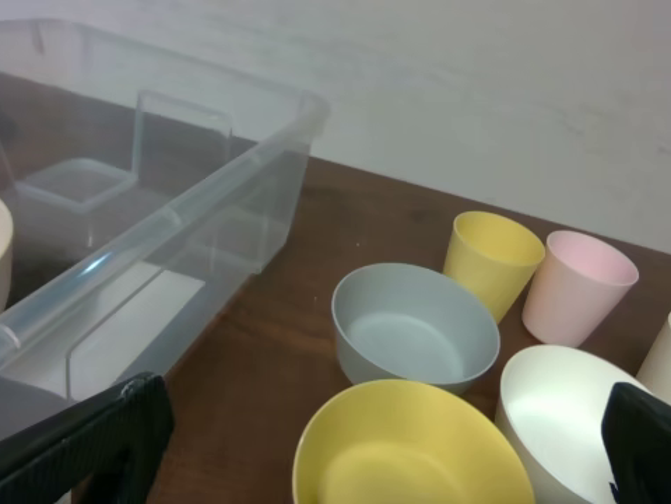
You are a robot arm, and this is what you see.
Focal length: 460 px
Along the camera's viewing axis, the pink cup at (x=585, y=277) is 0.341 m out.
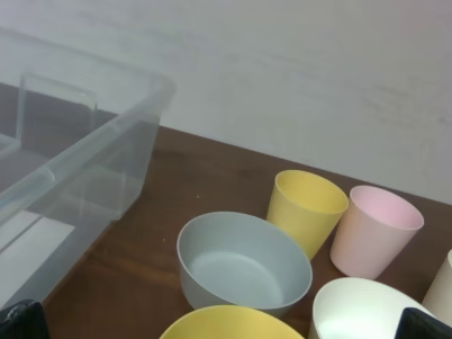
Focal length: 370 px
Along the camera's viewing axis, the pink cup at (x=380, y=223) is 0.341 m out.
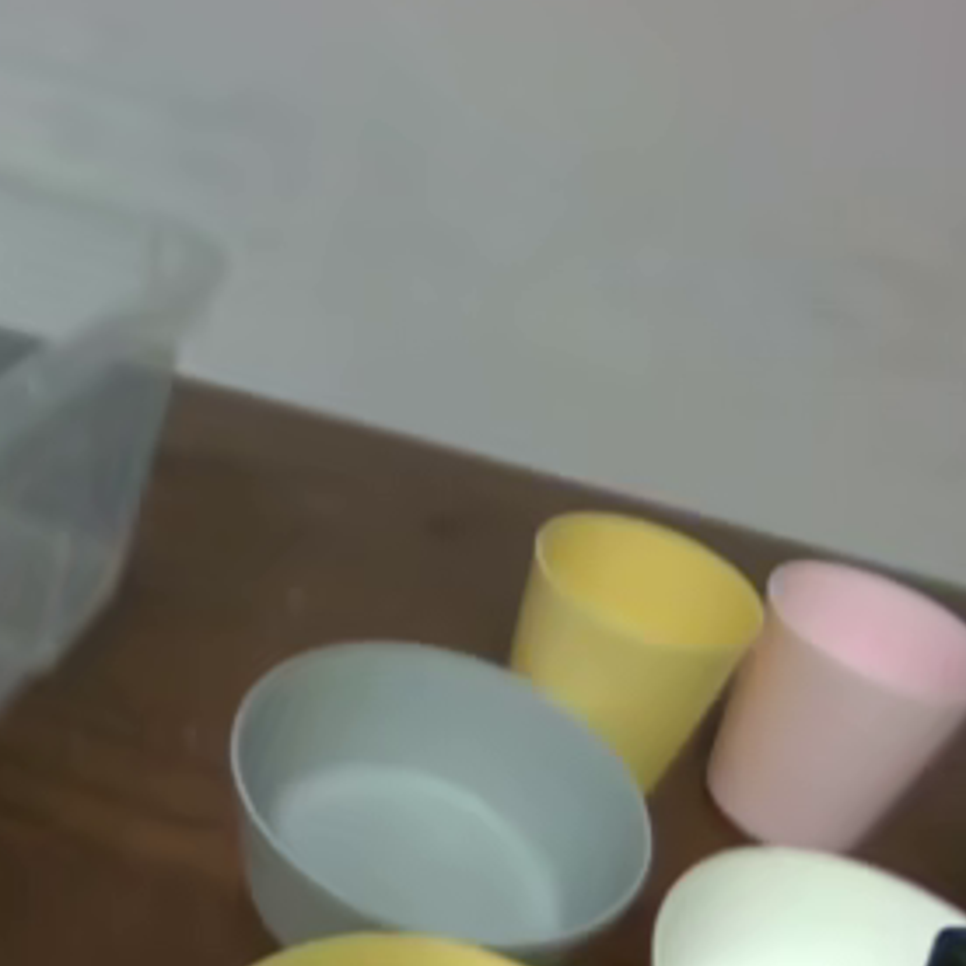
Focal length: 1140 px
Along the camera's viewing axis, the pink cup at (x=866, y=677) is 0.340 m out.
